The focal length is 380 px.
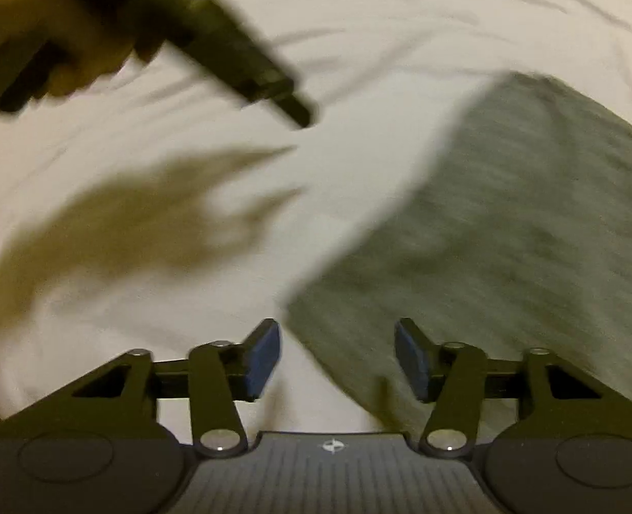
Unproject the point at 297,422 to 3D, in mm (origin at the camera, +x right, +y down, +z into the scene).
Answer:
(-11, 95, 200)

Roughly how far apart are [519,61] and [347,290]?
1.058 ft

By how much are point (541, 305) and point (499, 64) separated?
0.27 m

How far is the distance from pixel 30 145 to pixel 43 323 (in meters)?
0.27

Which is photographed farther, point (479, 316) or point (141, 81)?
point (141, 81)

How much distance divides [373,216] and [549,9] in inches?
17.50

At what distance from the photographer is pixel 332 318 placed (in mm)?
231

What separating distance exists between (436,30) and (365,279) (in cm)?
32.3

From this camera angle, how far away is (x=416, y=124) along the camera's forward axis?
0.30 metres

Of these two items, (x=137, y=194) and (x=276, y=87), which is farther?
(x=137, y=194)

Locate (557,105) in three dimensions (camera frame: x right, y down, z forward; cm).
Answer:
(23.7, -14.7, 29.2)

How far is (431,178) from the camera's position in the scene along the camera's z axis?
0.27 m

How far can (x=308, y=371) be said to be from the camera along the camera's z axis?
21.6 cm

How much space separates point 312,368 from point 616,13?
67.5 centimetres

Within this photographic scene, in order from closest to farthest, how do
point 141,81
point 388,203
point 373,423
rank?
point 373,423 < point 388,203 < point 141,81

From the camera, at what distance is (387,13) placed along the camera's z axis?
0.39 m

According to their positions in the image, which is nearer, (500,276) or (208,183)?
(500,276)

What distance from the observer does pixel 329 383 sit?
0.21 metres

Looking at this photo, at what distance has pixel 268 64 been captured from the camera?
0.633 feet

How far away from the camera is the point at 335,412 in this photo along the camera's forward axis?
201 mm

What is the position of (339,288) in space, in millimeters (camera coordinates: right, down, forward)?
(15, 21, 241)

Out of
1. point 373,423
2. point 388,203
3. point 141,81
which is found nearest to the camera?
point 373,423

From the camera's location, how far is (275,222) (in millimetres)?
274
